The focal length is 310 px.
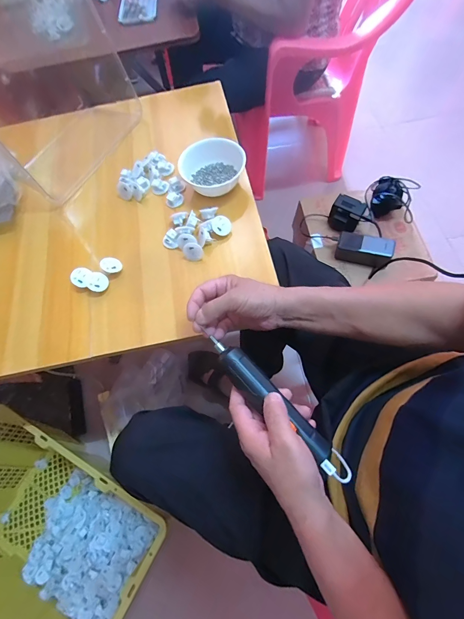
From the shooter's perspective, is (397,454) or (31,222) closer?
(397,454)

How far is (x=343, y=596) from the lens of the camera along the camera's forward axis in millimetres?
267

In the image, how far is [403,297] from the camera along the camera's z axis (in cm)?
37.1

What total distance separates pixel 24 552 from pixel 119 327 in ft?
2.502

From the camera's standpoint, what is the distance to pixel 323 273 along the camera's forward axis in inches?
20.83

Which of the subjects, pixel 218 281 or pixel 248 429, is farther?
pixel 218 281

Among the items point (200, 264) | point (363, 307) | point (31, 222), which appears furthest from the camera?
point (31, 222)

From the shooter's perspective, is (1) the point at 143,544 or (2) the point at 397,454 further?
(1) the point at 143,544

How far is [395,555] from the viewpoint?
29.6cm

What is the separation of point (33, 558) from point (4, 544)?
0.103 metres

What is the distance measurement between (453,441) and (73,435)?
36.27 inches

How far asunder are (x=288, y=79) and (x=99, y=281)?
29.23 inches

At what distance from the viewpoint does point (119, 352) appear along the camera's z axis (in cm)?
46.1

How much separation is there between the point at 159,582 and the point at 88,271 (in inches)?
29.12

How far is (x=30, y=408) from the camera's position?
0.896 meters

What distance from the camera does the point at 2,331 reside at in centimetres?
50.3

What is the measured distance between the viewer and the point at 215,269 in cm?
51.7

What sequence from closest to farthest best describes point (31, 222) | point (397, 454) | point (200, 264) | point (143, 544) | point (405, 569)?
point (405, 569) < point (397, 454) < point (200, 264) < point (31, 222) < point (143, 544)

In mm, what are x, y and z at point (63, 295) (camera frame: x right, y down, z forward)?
(-276, -23, 513)

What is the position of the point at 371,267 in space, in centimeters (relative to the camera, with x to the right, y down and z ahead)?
(34.7, -10.5, 77.4)

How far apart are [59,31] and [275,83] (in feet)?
1.819

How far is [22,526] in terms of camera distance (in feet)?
2.648

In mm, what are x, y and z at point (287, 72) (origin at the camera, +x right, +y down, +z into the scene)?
(140, -606, 796)
